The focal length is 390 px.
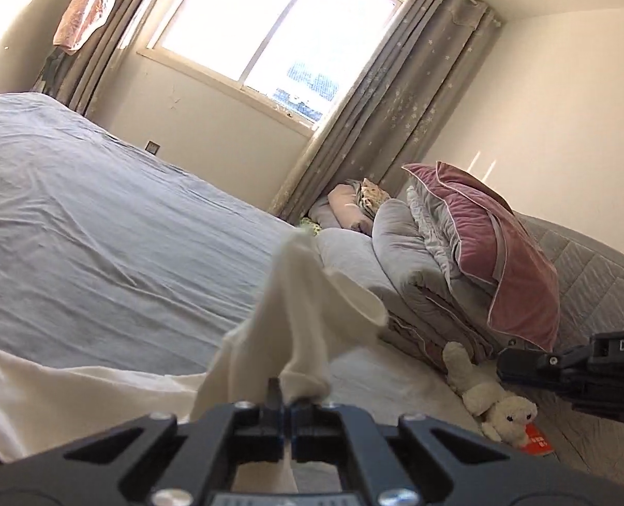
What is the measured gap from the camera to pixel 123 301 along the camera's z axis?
50.1cm

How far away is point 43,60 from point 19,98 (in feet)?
3.978

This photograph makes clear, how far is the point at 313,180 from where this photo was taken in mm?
2582

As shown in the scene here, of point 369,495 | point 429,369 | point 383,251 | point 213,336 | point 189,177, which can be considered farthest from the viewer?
point 189,177

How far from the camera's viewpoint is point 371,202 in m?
2.168

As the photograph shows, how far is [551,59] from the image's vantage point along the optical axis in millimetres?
1827

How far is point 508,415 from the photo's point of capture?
790 mm

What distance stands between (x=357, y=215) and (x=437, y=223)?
3.149ft

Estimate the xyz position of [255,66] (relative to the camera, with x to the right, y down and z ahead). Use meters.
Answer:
(-0.378, -1.335, 2.512)

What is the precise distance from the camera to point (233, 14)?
2.340 m

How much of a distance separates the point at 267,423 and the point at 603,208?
5.358ft

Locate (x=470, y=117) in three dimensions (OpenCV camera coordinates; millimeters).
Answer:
(1098, -956, 2413)

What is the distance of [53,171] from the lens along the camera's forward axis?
75.7 centimetres

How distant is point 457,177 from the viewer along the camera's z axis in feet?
3.745

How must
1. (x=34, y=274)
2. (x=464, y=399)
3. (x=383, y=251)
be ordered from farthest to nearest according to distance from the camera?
(x=383, y=251), (x=464, y=399), (x=34, y=274)

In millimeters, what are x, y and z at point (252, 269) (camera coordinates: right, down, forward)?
(-145, 40, 933)

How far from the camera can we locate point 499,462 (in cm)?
6.3

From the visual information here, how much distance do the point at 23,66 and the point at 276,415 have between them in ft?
8.975

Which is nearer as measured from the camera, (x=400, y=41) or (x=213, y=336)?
(x=213, y=336)

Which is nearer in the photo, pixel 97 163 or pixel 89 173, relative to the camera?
pixel 89 173

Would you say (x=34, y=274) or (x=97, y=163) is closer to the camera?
(x=34, y=274)

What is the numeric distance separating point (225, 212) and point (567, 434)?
1295mm

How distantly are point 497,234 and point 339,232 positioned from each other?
2.139 feet
